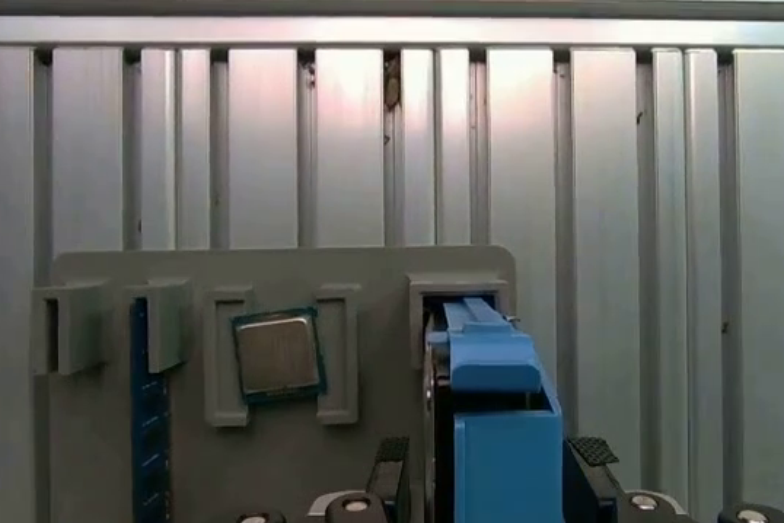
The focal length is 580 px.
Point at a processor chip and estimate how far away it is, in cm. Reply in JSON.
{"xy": [274, 354], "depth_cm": 24.4}
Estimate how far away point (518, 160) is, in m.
0.272
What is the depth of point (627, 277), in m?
0.273
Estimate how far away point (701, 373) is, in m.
0.275
